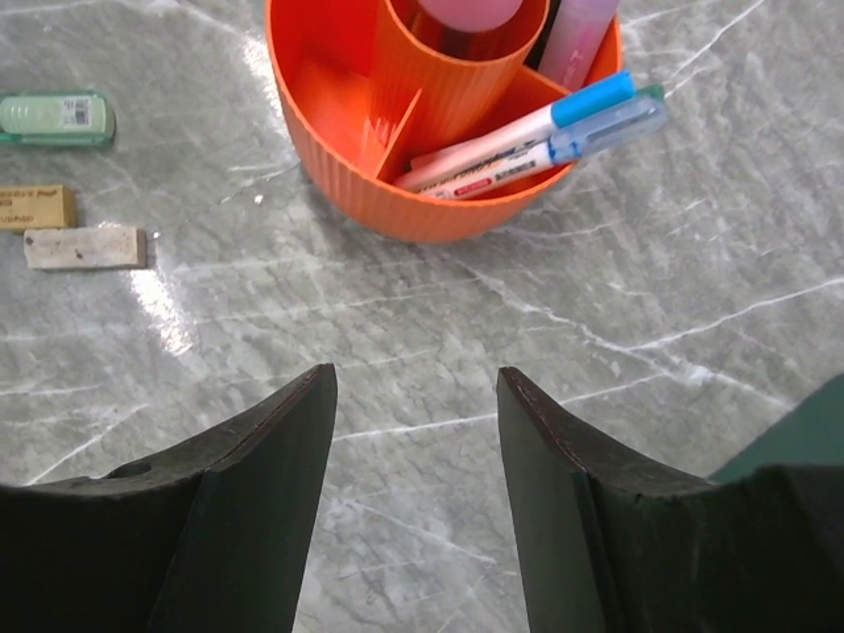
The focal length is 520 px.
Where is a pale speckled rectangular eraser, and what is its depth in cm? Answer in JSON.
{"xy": [110, 247], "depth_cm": 26.5}
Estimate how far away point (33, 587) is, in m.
0.044
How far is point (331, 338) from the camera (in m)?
0.291
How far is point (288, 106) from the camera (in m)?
0.200
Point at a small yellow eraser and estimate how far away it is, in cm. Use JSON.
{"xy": [28, 207], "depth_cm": 26.0}
